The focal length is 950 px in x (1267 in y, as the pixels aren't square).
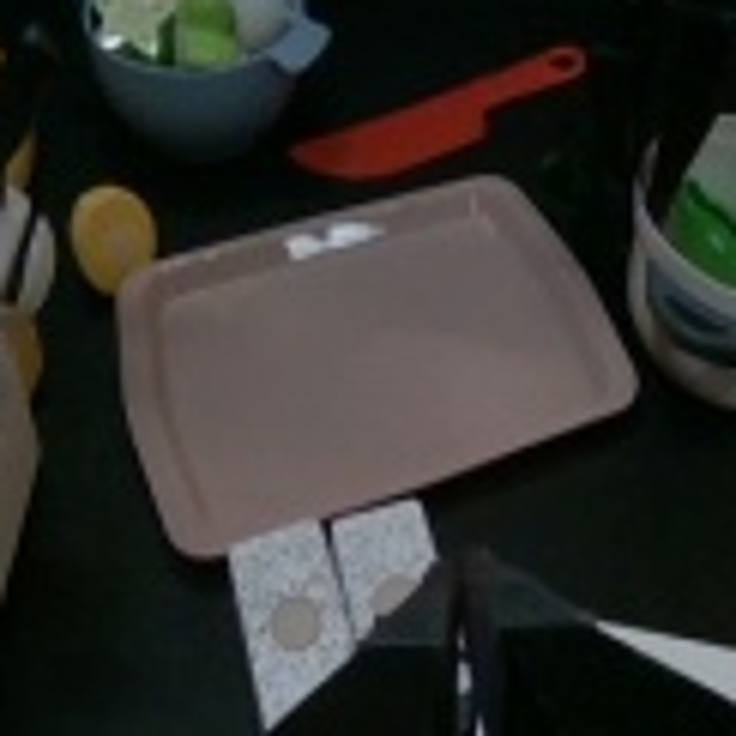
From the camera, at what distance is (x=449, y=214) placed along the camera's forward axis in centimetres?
51.5

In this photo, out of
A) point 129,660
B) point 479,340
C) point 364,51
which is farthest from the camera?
point 364,51

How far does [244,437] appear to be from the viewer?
0.421 m

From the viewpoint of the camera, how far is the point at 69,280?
1.591 ft

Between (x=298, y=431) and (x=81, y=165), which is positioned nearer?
(x=298, y=431)

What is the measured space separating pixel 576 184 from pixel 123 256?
241 millimetres

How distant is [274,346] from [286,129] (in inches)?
6.09

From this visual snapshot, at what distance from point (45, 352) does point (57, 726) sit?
0.158 m

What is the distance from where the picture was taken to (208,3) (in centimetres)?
54.0

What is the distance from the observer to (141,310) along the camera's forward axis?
462 mm

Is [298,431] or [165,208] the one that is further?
[165,208]

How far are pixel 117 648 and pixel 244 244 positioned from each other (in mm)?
184

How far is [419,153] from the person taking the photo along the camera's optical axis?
55.9 centimetres

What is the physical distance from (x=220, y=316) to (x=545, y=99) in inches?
9.72

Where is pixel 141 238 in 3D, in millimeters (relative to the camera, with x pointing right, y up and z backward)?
(-110, 47, -479)

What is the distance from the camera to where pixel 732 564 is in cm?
37.8

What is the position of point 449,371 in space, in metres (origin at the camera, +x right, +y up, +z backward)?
(0.039, -0.001, -0.444)

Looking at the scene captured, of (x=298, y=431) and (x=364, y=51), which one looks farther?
(x=364, y=51)

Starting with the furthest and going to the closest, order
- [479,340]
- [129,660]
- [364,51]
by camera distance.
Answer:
[364,51] > [479,340] > [129,660]

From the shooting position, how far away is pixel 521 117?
0.582 meters

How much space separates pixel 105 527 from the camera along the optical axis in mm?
392

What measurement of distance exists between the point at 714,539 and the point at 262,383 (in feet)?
0.678

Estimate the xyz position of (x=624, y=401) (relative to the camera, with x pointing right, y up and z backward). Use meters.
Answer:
(0.115, -0.011, -0.418)
